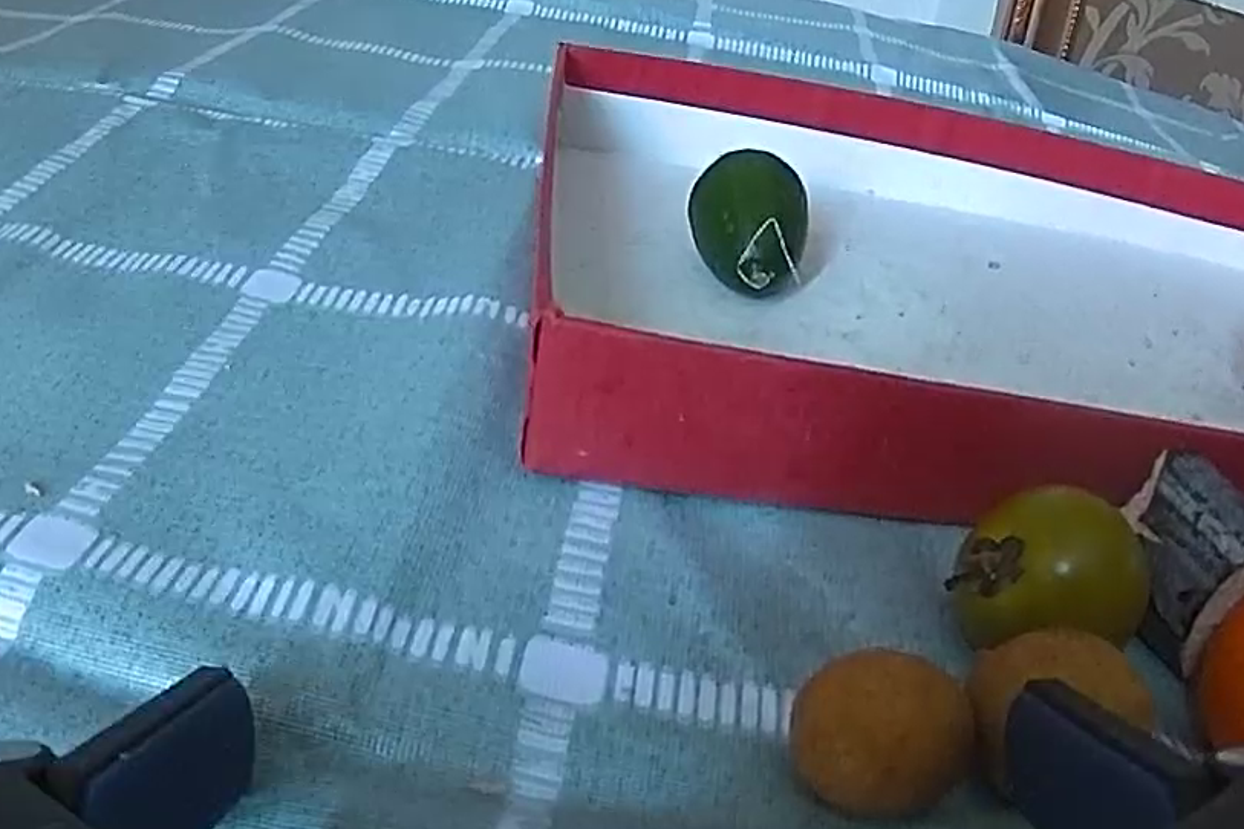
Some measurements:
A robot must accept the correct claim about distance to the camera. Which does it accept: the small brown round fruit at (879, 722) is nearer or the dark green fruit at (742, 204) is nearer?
The small brown round fruit is nearer.
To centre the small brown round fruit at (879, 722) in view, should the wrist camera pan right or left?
Right.
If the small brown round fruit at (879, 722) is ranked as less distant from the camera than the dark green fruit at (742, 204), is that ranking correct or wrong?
Correct.
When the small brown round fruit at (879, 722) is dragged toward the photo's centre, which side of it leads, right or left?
Left.
